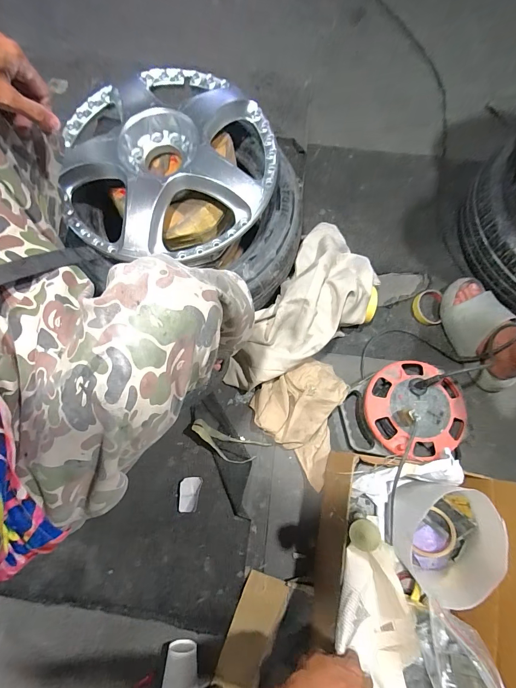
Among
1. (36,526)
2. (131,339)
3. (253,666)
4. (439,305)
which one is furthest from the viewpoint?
(439,305)

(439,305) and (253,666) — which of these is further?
(439,305)

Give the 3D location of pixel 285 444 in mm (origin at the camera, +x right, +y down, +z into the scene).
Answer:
(60, 224, 686)

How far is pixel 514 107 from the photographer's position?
1026 mm

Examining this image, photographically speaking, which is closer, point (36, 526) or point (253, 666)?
point (36, 526)

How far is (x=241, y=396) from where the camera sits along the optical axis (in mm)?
722

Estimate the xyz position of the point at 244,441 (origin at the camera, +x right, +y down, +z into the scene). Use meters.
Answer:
(-0.031, 0.215, 0.673)

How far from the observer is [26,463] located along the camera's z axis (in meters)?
0.300

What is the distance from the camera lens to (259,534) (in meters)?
0.649

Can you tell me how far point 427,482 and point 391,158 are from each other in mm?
865

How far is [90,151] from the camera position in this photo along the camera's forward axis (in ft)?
2.045

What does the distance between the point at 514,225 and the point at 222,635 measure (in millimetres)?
1047

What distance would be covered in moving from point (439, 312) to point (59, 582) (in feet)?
3.381

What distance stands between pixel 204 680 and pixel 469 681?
17.40 inches

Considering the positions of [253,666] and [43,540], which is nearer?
[43,540]

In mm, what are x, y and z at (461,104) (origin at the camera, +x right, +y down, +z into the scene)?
(572, -669, 996)

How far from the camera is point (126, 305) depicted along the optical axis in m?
0.269

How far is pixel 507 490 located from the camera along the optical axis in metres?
0.517

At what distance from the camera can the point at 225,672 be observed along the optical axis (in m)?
0.549

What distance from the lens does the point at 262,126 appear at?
0.682 metres

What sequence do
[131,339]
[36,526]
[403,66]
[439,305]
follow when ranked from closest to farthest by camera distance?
[131,339] < [36,526] < [439,305] < [403,66]

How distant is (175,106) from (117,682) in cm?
111.7

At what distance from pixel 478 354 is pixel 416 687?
619 mm
